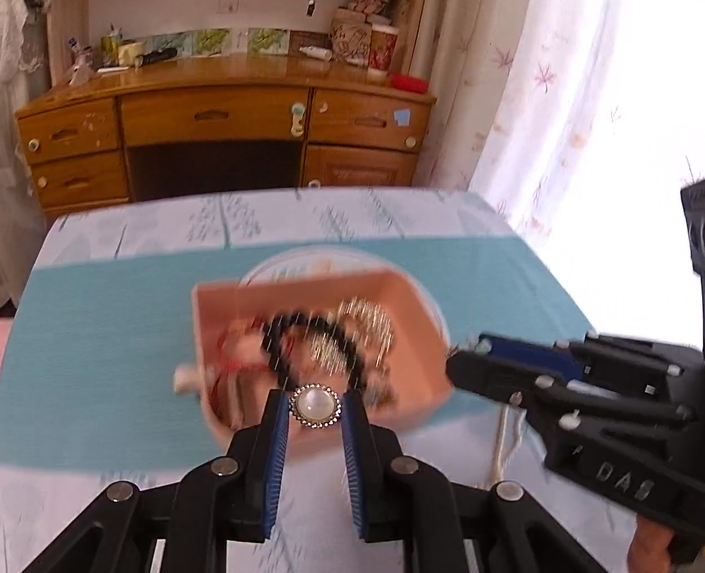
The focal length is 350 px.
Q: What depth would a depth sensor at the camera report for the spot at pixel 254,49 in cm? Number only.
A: 107.4
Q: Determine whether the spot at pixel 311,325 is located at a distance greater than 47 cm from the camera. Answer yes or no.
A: no
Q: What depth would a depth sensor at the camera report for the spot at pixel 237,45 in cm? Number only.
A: 104.4
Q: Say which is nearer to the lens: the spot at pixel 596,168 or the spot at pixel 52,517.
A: spot at pixel 52,517
